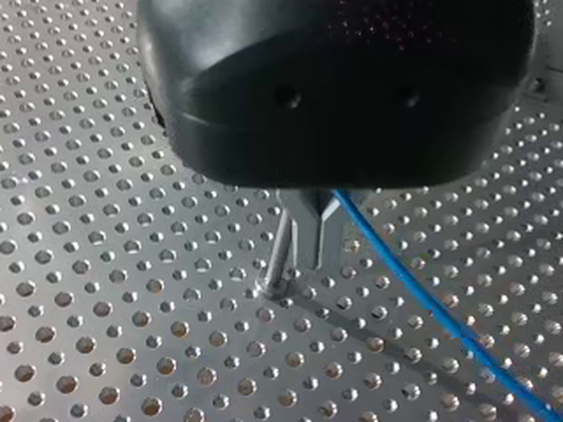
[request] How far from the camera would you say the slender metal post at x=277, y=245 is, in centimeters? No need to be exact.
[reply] 26
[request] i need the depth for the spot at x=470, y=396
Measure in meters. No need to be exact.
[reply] 0.27
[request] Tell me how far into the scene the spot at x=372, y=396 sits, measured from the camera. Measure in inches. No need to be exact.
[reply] 10
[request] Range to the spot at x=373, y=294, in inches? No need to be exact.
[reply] 12
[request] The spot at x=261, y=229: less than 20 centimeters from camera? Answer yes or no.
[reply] No.
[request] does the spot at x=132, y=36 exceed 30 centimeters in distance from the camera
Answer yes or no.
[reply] Yes.
